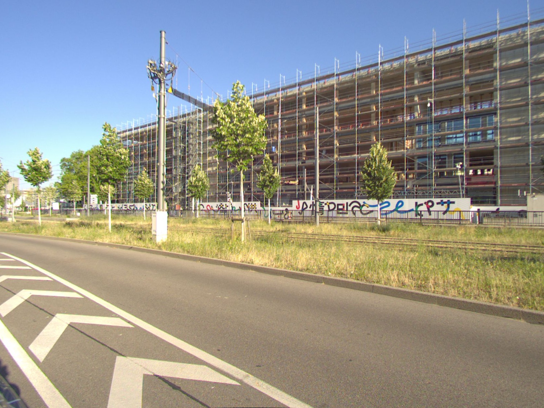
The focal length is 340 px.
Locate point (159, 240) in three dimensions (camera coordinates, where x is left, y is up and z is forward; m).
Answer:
(4.25, -1.35, 12.54)

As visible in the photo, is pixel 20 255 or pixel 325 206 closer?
pixel 20 255

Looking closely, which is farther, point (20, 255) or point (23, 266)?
point (20, 255)

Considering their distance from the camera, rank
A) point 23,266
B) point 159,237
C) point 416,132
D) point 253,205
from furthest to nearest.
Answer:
point 253,205
point 416,132
point 159,237
point 23,266

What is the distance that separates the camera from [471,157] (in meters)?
43.7

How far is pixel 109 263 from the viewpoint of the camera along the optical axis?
905 cm

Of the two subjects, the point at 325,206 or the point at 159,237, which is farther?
the point at 325,206

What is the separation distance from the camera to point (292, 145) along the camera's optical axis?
54.7 m

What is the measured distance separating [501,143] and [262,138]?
36124 mm

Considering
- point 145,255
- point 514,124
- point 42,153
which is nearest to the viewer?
point 145,255

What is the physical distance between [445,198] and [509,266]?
35668mm

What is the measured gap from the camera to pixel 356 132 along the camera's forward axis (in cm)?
4753

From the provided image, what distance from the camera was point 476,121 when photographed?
128ft

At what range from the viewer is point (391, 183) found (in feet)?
81.4

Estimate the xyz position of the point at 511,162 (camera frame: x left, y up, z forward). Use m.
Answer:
(-25.37, 4.26, 37.32)

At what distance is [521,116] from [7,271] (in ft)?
147

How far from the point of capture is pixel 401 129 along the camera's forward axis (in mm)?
44670

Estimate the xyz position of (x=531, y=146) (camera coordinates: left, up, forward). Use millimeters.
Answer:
(-26640, 5785, 36355)

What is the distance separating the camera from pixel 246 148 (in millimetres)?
11994

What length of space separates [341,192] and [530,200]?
20696 millimetres

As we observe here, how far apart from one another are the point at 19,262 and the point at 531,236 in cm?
2393

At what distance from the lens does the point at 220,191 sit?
6285 centimetres

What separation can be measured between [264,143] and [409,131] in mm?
38254
